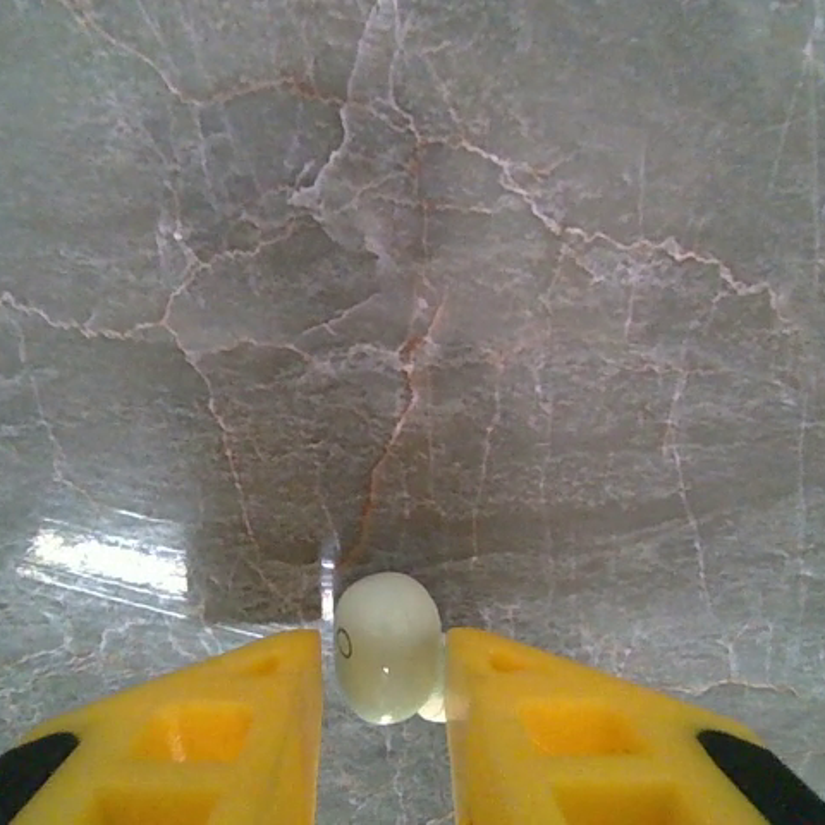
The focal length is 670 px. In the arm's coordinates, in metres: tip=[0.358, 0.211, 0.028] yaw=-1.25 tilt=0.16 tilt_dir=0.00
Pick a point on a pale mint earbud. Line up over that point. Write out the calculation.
Pale mint earbud: pixel (387, 647)
Going straight down, the gripper lands at: (386, 659)
Gap right in the picture ≈ 0.000 m
Gap up in the picture ≈ 0.003 m
Picture right, in the arm's axes = (cos(yaw), sin(yaw)) = (cos(-1.25), sin(-1.25)) = (0.315, -0.949)
Picture up, in the arm's axes = (-sin(yaw), cos(yaw)) = (0.949, 0.315)
Move = gap right · picture right + gap up · picture up = 0.000 · (0.315, -0.949) + 0.003 · (0.949, 0.315) = (0.003, 0.001) m
Target = tip + move = (0.358, 0.211) + (0.003, 0.001) = (0.361, 0.212) m
Length of the move = √(0.003² + 0.001²) = 0.003 m
Lined up before moving (within 0.02 m)? 0.003 < 0.02, so yes
